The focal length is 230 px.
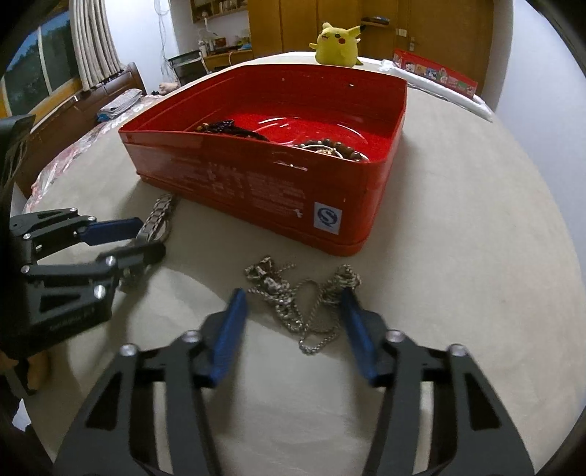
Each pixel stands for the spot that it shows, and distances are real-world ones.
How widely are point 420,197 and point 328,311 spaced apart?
0.13 m

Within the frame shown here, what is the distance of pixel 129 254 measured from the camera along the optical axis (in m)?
0.11

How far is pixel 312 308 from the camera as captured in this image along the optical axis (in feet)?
0.39

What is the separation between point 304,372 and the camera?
0.10 m

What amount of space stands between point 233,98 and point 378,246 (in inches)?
11.86

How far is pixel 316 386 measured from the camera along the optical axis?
3.63 inches

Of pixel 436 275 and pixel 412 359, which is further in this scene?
pixel 436 275

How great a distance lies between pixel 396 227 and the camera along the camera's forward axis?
0.15 metres

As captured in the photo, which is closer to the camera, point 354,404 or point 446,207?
point 354,404

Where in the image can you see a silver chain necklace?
[300, 296]

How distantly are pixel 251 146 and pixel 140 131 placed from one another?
115 mm

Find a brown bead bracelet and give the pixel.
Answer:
[330,146]

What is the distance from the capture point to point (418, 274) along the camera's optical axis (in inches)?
4.96

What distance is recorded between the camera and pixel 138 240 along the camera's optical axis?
0.14 meters

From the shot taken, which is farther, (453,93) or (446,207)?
(453,93)

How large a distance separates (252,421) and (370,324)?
74mm

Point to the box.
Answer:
(278, 183)

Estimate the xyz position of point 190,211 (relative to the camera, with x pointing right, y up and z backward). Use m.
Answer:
(-0.083, 0.023, -0.167)

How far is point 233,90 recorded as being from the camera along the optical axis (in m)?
0.28

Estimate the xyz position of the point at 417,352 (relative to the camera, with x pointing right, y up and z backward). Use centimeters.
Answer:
(4.4, -4.0, -6.4)
